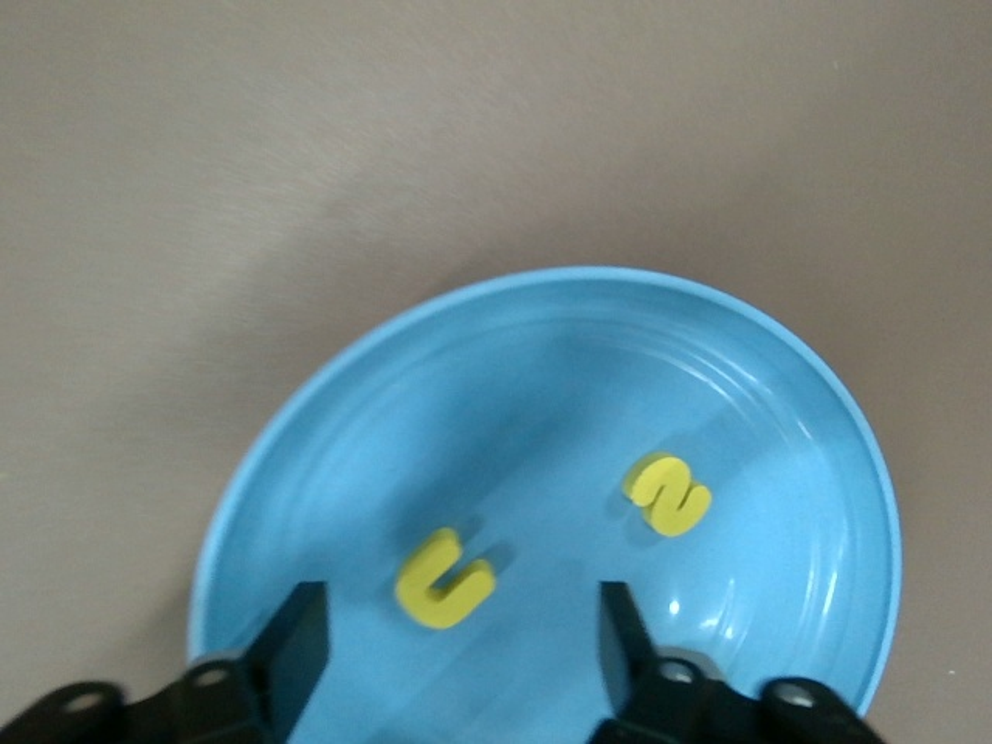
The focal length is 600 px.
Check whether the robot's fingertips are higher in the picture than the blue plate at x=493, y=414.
no
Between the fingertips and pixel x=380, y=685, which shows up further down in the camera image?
pixel x=380, y=685
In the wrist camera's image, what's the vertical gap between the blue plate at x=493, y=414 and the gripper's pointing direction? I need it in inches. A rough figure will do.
2 up
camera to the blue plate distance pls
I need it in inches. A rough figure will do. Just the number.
7
